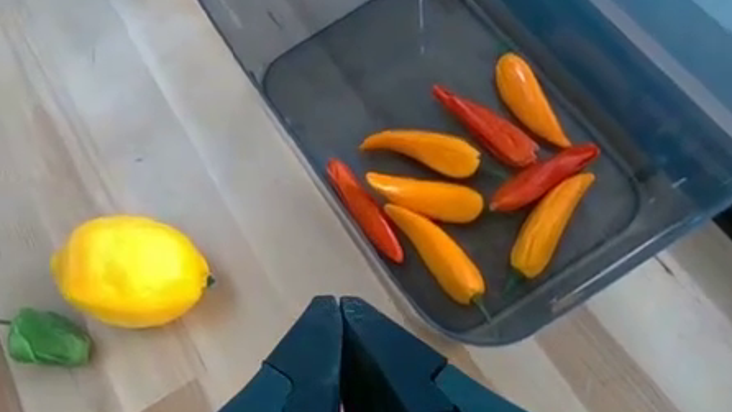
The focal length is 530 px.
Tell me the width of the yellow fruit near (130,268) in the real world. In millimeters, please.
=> 62 millimetres
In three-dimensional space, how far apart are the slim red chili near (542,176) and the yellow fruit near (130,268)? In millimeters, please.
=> 184 millimetres
